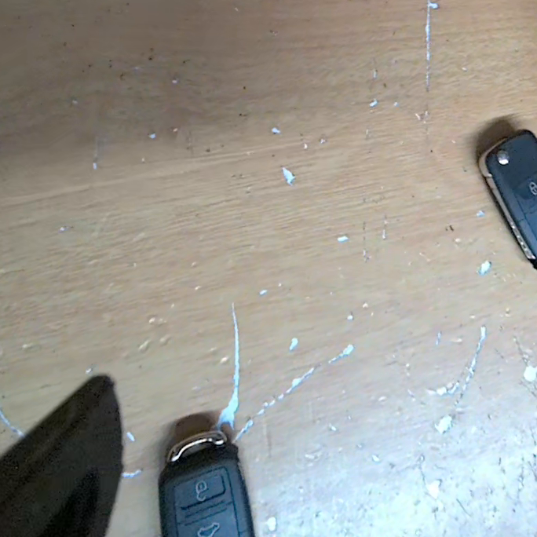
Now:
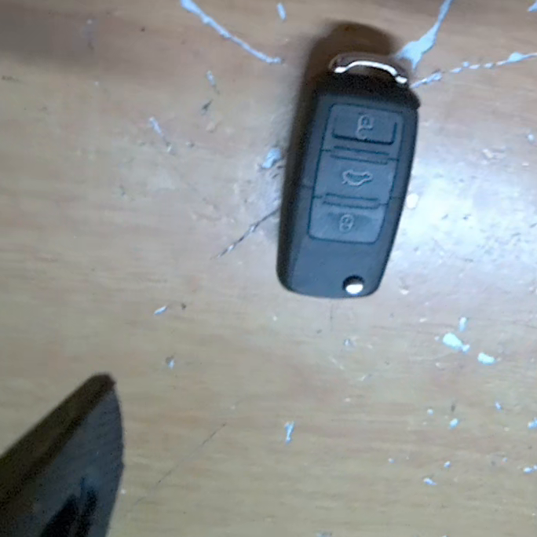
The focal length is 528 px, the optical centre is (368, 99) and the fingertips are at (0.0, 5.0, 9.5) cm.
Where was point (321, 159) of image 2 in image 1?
[178, 531]
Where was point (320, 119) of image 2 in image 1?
[169, 502]
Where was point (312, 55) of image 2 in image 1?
[160, 455]
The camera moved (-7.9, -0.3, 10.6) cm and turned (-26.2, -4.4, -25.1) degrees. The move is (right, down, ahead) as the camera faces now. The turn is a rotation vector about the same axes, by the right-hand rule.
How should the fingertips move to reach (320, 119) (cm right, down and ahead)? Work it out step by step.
In image 1: (169, 502)
Lens distortion: small
With the camera's turn undone = (169, 502) rotated by (26.2, 4.4, 25.1) degrees = (165, 118)
Disparity in x = 165 - 320 = -155 px
Pixels from centre = 165 - 368 = -203 px
Depth = (focal length * move right - pixels from centre * move ahead) / disparity = (528 * (-7.9) - (-203) * 10.6) / (-155) = (-4171.2 - (-2151.8)) / (-155) = -2019.4 / (-155) = 13.0 cm
Right of the camera = (x - centre x) * depth / focal length = (320 - 368) * 13.0 / 528 = -1.2 cm
Down from the camera = (y - centre y) * depth / focal length = (119 - 99) * 13.0 / 528 = 0.5 cm
Offset = (right, down, depth) - fingertips = (-1.2, 0.5, 13.0) - (0.0, 5.0, 9.5) = (-1.2, -4.5, 3.5) cm
Between the fingers? no
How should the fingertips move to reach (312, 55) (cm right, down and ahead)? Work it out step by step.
In image 1: (160, 455)
Lens distortion: small
With the camera's turn undone = (160, 455) rotated by (26.2, 4.4, 25.1) degrees = (167, 83)
Disparity in x = 167 - 312 = -145 px
Pixels from centre = 167 - 368 = -201 px
Depth = (focal length * move right - pixels from centre * move ahead) / disparity = (528 * (-7.9) - (-201) * 10.6) / (-145) = (-4171.2 - (-2130.6)) / (-145) = -2040.6 / (-145) = 14.1 cm
Right of the camera = (x - centre x) * depth / focal length = (312 - 368) * 14.1 / 528 = -1.5 cm
Down from the camera = (y - centre y) * depth / focal length = (55 - 99) * 14.1 / 528 = -1.2 cm
Offset = (right, down, depth) - fingertips = (-1.5, -1.2, 14.1) - (0.0, 5.0, 9.5) = (-1.5, -6.2, 4.6) cm
Between the fingers? no
